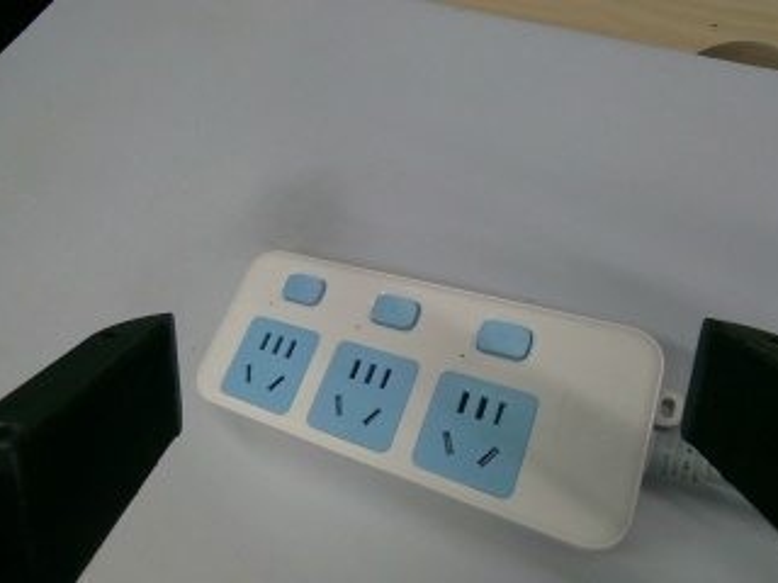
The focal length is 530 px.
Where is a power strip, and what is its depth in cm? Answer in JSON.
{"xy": [482, 394], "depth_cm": 17.3}
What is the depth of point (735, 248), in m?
0.197
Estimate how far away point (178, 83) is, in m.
0.362
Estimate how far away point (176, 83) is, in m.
0.362
